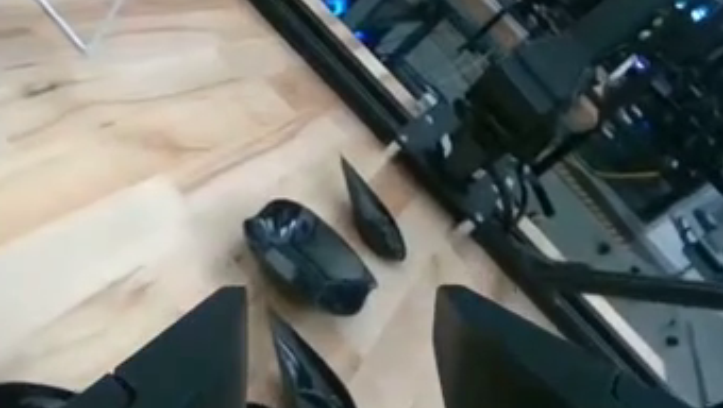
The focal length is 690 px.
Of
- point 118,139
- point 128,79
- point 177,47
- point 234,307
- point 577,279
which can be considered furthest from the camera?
point 577,279

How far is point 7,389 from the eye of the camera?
25.4cm

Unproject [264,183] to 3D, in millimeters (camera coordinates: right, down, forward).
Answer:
(-74, -15, 512)

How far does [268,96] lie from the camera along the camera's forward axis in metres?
0.61

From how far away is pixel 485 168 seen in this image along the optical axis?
28.50 inches

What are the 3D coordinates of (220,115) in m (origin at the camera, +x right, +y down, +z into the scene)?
(-0.112, -0.069, 0.532)

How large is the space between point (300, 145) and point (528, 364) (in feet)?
1.72

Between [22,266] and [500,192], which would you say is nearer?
[22,266]

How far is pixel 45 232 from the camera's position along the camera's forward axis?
1.099 ft

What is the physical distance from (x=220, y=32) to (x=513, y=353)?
592 mm

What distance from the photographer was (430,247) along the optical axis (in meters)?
0.64

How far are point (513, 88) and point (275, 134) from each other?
250 millimetres

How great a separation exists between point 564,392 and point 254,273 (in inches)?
14.70

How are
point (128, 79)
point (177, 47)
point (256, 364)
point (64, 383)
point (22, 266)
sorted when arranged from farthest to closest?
1. point (177, 47)
2. point (128, 79)
3. point (256, 364)
4. point (22, 266)
5. point (64, 383)

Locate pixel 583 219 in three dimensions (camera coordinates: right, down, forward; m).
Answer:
(1.074, 0.078, 3.520)

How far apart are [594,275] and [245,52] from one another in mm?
401

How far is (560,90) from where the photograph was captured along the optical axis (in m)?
0.68

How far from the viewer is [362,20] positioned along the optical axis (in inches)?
82.72

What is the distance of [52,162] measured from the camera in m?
0.37

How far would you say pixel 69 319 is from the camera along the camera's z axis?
0.31 meters

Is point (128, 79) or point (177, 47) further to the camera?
point (177, 47)

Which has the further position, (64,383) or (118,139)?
(118,139)

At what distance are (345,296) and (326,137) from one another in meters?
0.23
